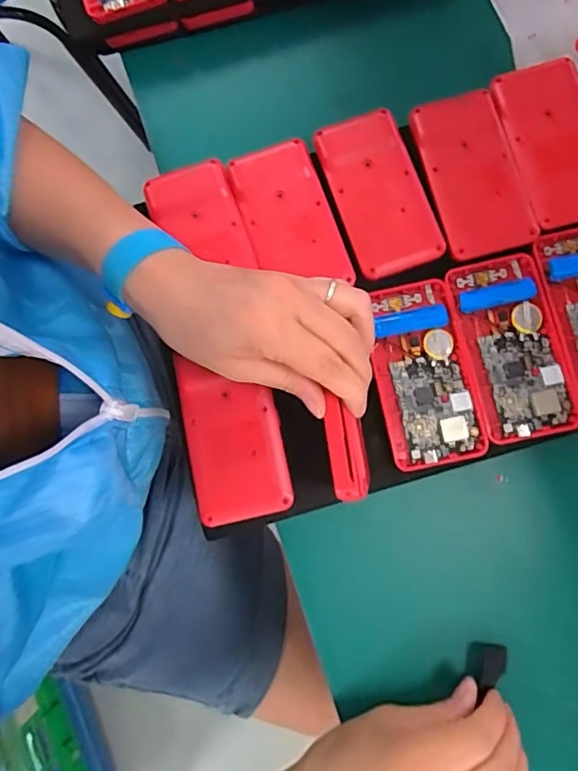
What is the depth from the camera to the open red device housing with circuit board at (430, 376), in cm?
38.1
